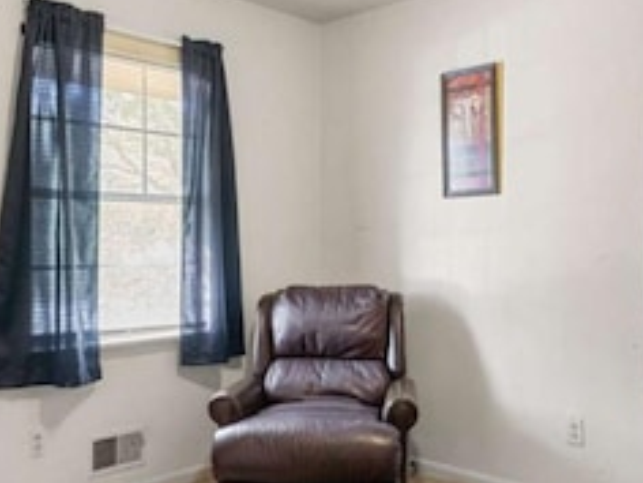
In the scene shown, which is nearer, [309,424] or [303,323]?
[309,424]

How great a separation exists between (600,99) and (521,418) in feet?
5.01

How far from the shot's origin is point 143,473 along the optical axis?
3.72 meters

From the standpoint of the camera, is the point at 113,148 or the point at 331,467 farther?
the point at 113,148

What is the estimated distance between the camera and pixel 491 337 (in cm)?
375

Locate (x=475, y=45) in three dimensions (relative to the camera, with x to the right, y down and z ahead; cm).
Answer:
(78, -98, 382)

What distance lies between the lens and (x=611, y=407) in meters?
3.29

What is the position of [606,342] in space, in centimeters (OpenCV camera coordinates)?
(126, 45, 330)

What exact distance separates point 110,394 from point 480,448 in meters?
1.84

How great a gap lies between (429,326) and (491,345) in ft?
1.30

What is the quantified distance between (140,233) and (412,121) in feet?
5.05

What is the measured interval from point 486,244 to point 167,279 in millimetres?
1625

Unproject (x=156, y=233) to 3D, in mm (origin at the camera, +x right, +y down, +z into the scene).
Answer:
(-826, -36, 3890)

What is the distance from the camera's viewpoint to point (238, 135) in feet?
13.7

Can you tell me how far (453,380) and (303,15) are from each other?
7.34 ft

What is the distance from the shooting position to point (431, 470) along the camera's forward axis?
400cm

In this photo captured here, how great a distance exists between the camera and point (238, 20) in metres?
4.18

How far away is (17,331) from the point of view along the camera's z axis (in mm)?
3203

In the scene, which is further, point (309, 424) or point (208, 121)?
point (208, 121)

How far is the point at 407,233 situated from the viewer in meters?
4.13

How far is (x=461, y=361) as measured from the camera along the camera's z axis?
3884 mm
